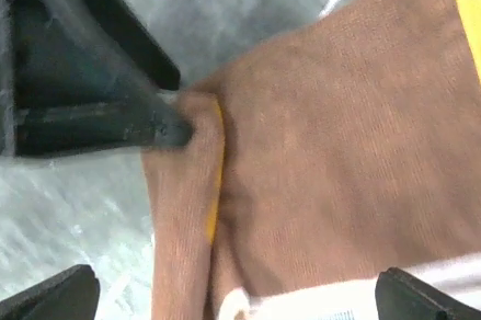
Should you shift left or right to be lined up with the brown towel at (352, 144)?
right
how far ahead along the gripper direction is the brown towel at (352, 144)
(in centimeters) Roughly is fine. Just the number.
8
